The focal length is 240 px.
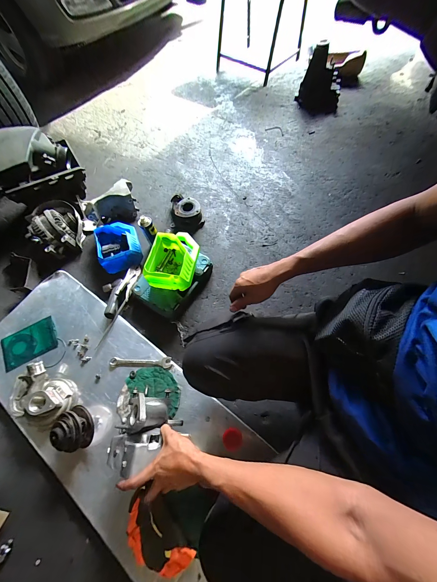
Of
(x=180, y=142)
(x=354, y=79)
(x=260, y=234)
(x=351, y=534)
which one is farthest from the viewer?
(x=354, y=79)

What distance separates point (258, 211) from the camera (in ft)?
3.416

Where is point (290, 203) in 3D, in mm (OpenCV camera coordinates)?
(320, -388, 1043)

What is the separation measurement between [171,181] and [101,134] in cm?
58.7

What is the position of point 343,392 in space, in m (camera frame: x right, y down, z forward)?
(0.206, 0.168, 0.388)

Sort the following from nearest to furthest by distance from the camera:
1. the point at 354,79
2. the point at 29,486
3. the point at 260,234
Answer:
the point at 29,486, the point at 260,234, the point at 354,79

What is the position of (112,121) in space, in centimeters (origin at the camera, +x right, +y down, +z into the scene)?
(-61.6, -98.9, 136.7)

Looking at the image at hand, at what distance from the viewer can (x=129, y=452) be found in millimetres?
508

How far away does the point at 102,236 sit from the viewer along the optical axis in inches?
38.93

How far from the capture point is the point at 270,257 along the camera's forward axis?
924 mm

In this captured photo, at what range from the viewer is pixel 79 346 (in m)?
0.792

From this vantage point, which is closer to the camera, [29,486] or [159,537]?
[159,537]

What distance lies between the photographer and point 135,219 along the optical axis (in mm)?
1072

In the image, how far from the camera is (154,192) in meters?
1.118

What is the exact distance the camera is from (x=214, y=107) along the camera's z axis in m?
1.355

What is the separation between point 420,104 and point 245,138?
988mm

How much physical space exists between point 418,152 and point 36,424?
73.15 inches

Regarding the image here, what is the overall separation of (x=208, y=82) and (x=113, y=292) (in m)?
1.424

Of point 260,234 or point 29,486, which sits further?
point 260,234

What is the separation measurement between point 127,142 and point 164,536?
5.223ft

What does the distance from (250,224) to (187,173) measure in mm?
445

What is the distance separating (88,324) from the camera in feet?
2.700

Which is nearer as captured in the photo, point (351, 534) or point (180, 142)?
point (351, 534)
